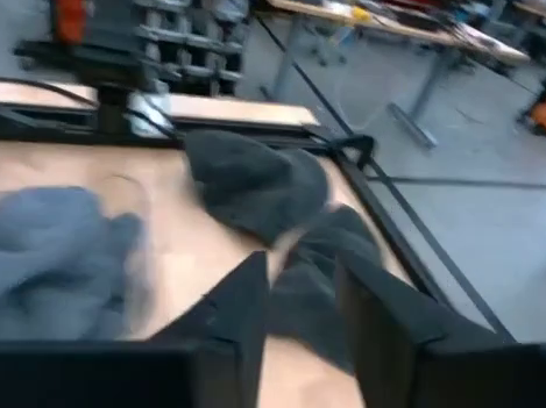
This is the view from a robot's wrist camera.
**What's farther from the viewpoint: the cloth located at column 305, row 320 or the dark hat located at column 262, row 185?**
That's the dark hat.

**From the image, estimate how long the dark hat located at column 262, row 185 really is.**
My estimate is 7.0 inches.

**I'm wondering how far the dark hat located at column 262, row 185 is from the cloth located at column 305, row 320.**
Estimated: 7.5 inches.

